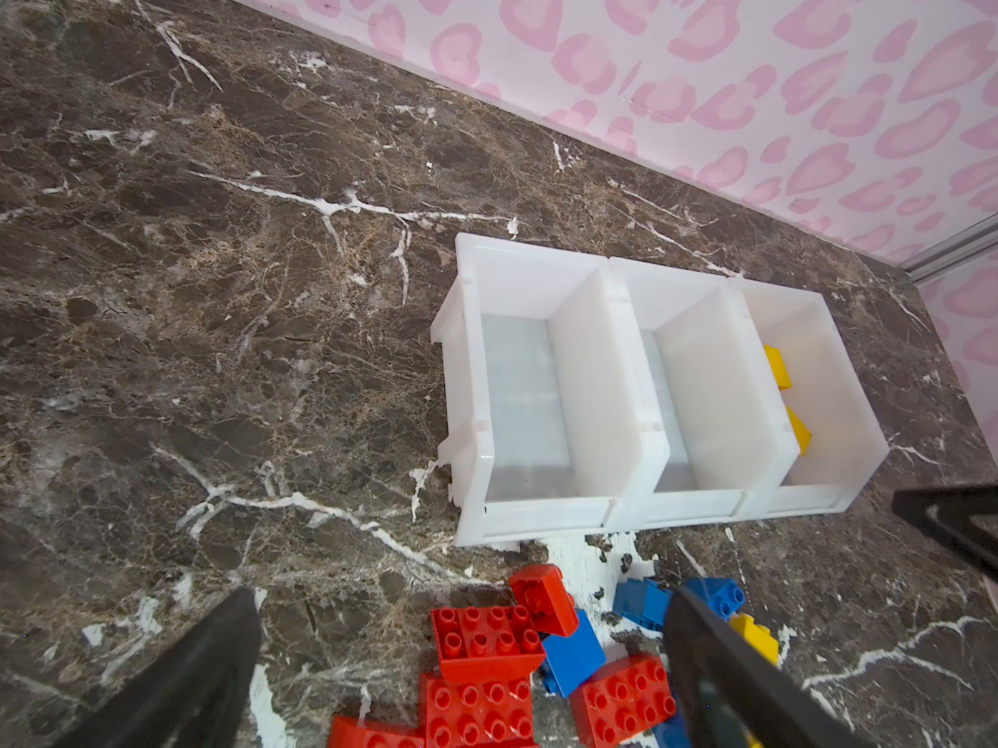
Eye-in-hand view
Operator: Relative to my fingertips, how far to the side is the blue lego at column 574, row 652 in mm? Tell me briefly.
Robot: From here, 73 mm right.
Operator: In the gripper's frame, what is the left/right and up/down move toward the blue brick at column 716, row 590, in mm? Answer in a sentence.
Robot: It's 178 mm right and 169 mm down.
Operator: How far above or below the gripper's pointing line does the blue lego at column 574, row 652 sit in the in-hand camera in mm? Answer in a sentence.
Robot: Move 179 mm down.
